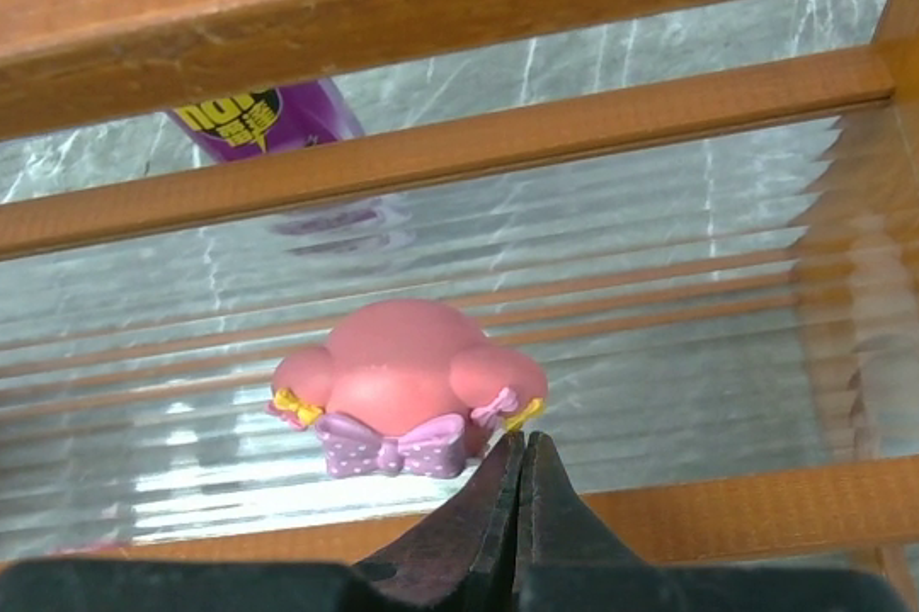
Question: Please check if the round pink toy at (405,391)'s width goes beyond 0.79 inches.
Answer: yes

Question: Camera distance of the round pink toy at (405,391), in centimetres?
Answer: 13.6 centimetres

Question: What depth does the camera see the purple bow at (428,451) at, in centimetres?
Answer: 13.4 centimetres

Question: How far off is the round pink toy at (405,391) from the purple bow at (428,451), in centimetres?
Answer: 1.3 centimetres

